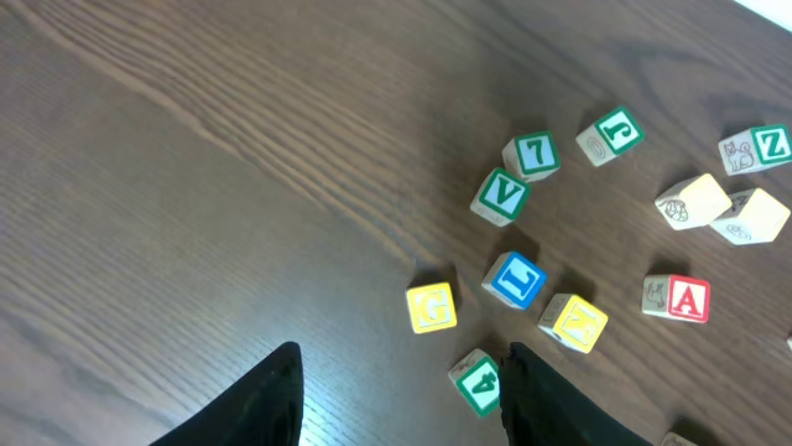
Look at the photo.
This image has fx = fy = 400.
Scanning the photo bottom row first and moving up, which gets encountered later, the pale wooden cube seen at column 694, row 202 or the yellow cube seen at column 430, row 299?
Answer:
the pale wooden cube
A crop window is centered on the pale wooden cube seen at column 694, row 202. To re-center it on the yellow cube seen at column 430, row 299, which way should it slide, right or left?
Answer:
left
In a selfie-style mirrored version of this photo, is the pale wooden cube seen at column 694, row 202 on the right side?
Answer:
no
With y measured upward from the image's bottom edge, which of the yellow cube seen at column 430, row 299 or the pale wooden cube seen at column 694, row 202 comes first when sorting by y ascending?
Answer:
the yellow cube
